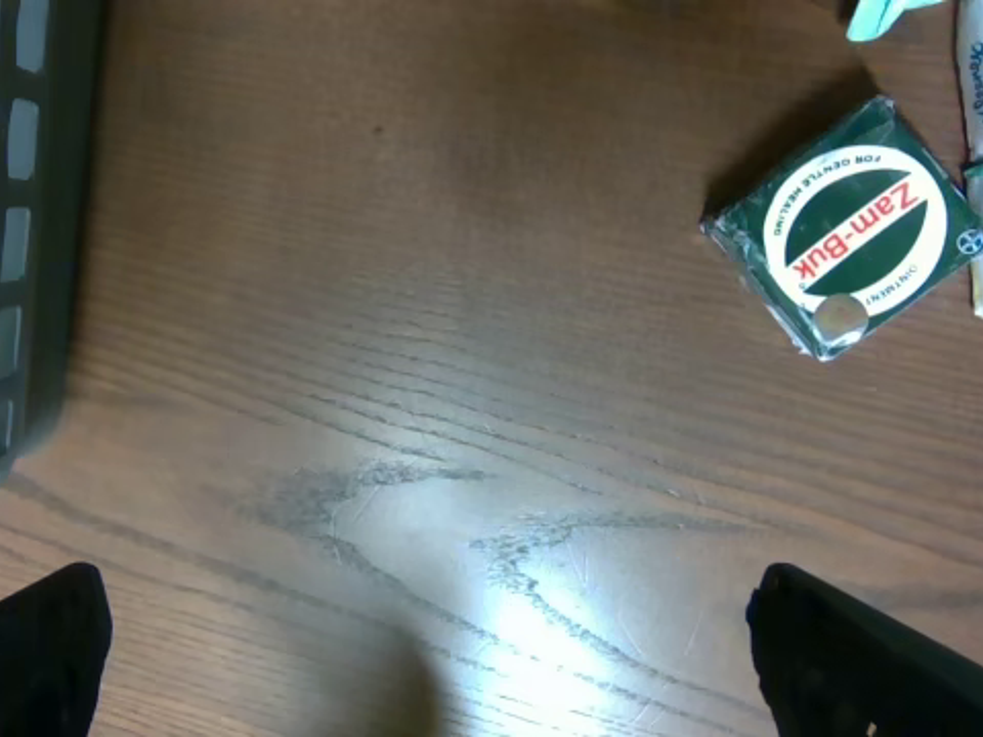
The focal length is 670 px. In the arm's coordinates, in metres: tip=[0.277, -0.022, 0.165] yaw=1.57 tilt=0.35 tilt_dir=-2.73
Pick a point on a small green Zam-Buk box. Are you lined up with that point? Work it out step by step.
Small green Zam-Buk box: at (857, 228)
Spot straight below the gripper: (483, 393)
Error right in the image ≈ 0.122 m
Error up in the image ≈ 0.065 m
Image right, in the arm's axes = (cos(yaw), sin(yaw)) = (cos(1.57), sin(1.57)) = (0.001, 1.000)
Image up, in the arm's axes = (-sin(yaw), cos(yaw)) = (-1.000, 0.001)
Move = error right · image right + error up · image up = 0.122 · (0.001, 1.000) + 0.065 · (-1.000, 0.001) = (-0.065, 0.122) m
New position = tip + move = (0.277, -0.022) + (-0.065, 0.122) = (0.212, 0.100) m
Distance to move = √((-0.065)² + 0.122²) = 0.138 m
Lined up (within 0.02 m)? 0.138 ≥ 0.02, so no
